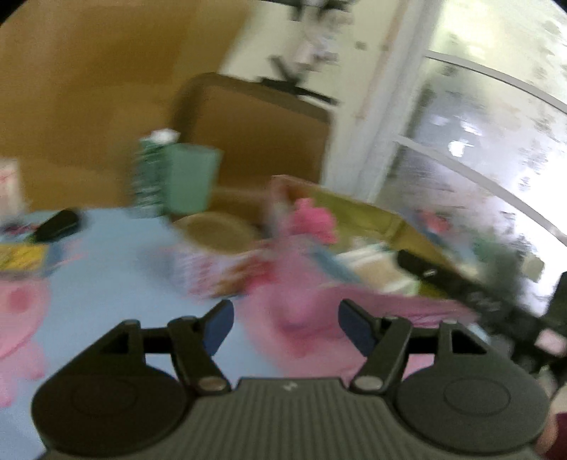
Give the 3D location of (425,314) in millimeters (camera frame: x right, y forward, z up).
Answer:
(153, 264, -84)

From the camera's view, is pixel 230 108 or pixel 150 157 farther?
pixel 230 108

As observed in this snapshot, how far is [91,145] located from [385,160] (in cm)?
67.5

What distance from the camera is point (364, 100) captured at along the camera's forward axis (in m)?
0.615

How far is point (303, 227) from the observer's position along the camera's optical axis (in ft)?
1.371

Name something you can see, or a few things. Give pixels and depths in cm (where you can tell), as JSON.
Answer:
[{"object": "white-framed window", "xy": [478, 124]}, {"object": "pale blue desk", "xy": [117, 269], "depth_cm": 23.3}]

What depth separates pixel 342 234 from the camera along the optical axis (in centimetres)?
50.8

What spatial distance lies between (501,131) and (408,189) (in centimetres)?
29.7

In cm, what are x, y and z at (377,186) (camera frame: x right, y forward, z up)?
(24.0, 69.6, 15.0)

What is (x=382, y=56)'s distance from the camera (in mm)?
556

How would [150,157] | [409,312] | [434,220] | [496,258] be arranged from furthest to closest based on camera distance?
[434,220] → [496,258] → [150,157] → [409,312]

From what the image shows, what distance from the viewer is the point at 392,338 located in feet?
0.266

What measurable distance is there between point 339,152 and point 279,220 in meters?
0.418

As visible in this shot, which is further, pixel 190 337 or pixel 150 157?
pixel 150 157

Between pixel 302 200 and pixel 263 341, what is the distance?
28.7 cm

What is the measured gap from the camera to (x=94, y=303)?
18.3cm

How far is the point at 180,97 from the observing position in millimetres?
362

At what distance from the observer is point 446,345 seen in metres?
0.071
